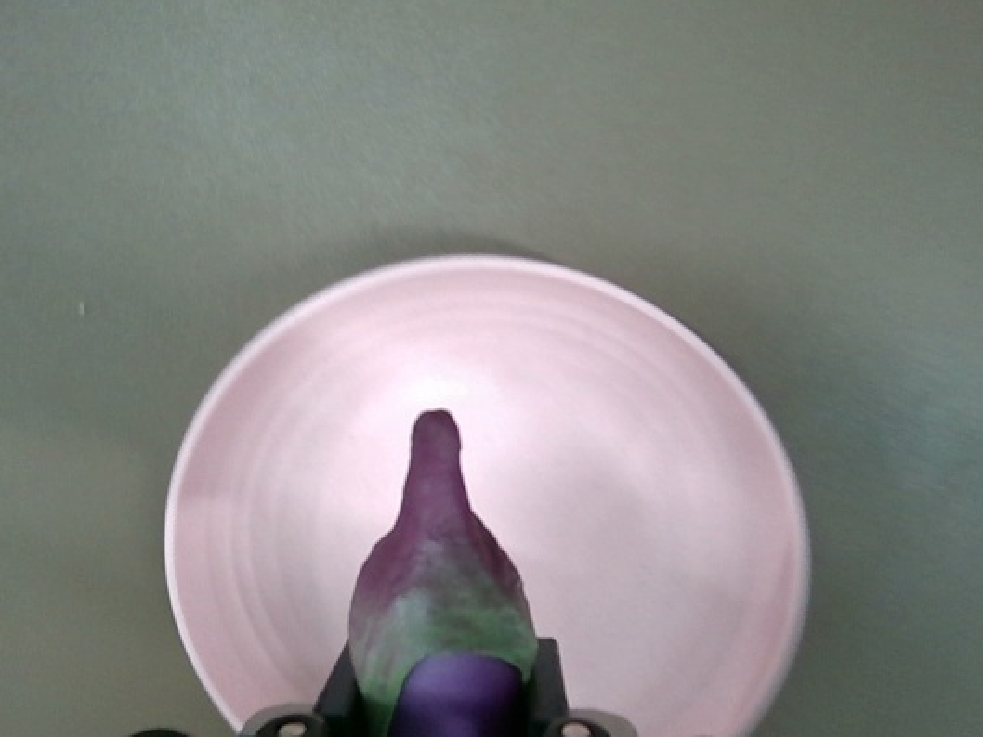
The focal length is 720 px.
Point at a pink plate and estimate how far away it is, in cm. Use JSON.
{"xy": [629, 472], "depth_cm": 23.2}
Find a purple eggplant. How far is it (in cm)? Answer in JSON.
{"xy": [443, 637], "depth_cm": 12.4}
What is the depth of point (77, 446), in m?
0.249
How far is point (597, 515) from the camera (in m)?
0.237
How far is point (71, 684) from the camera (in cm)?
27.4
